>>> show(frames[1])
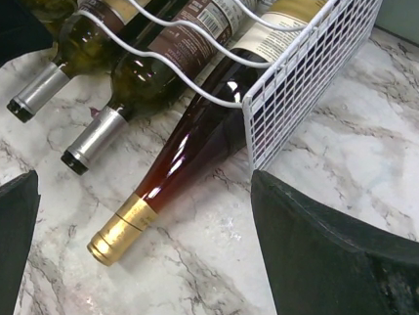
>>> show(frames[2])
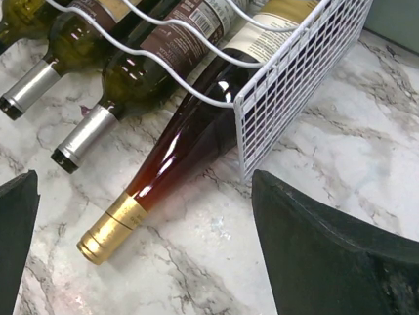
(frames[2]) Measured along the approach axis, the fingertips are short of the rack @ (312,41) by 15.2 centimetres.
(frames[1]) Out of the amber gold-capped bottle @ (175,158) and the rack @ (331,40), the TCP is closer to the amber gold-capped bottle.
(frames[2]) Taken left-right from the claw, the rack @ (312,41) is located 12.1 centimetres to the right.
